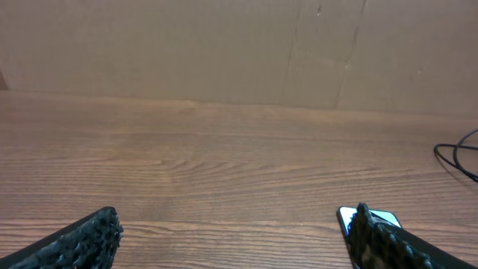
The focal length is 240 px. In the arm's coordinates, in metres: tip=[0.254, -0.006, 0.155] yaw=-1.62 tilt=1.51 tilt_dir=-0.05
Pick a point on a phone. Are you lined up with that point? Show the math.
Phone: at (346, 211)
Where the gripper would land if lowered vertically: below the image
Offset right in the image: about 0.156 m
Offset up in the image: about 0.160 m
Image right, in the arm's axes = (cos(yaw), sin(yaw)) = (cos(-1.62), sin(-1.62)) = (-0.049, -0.999)
Image up, in the arm's axes = (-sin(yaw), cos(yaw)) = (0.999, -0.049)
Move = offset right * image right + offset up * image up = 0.156 * (-0.049, -0.999) + 0.160 * (0.999, -0.049) = (0.152, -0.164) m
New position = tip + move = (0.254, -0.006) + (0.152, -0.164) = (0.406, -0.170) m
Distance to move = sqrt(0.152^2 + (-0.164)^2) = 0.224 m
Lined up (within 0.02 m)? 0.224 >= 0.02, so no
